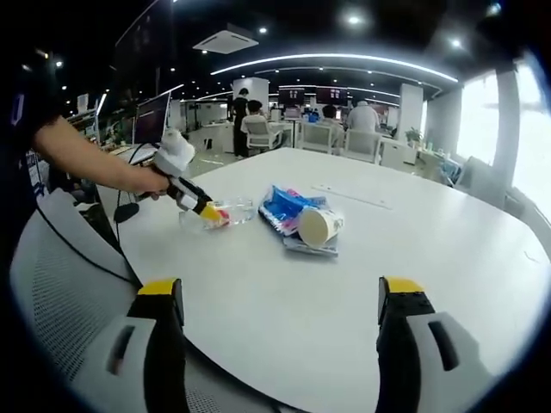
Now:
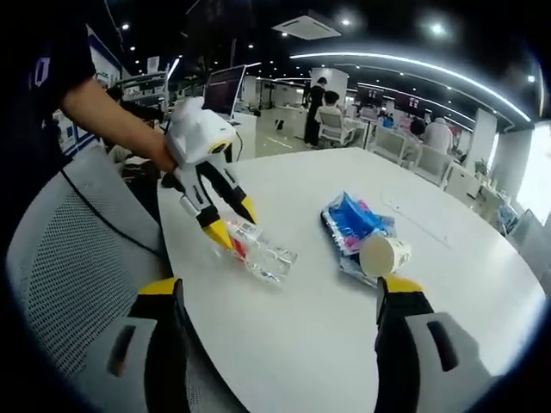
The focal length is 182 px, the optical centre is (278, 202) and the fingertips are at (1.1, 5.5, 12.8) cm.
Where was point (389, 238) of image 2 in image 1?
[319, 210]
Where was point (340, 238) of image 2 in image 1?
[279, 224]
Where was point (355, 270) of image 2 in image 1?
[297, 244]
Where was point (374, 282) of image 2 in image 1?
[317, 250]
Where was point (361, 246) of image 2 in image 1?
[297, 224]
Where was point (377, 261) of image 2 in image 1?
[314, 232]
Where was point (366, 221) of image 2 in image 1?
[297, 203]
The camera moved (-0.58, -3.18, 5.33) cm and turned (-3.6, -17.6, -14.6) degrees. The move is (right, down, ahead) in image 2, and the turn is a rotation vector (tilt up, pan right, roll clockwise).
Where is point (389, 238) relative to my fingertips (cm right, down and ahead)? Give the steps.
In image 1: (319, 210)
Lens distortion: too large to triangulate
Depth by eye ≈ 24.4 cm
Right of the camera ≈ 17.4 cm
Down from the camera ≈ 5.7 cm
Offset = (right, down, depth) − fingertips = (17.4, 5.7, 24.4) − (1.1, 5.5, 12.8) = (16.3, 0.2, 11.6) cm
Would closing now pinch that exact spot? no
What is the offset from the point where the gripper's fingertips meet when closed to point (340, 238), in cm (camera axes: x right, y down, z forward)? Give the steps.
In image 1: (279, 224)
Lens distortion: too large to triangulate
Depth by eye ≈ 32.2 cm
Right of the camera ≈ 11.5 cm
Down from the camera ≈ 6.7 cm
Offset = (right, down, depth) − fingertips = (11.5, 6.7, 32.2) − (1.1, 5.5, 12.8) = (10.4, 1.2, 19.4) cm
Would closing now pinch that exact spot? no
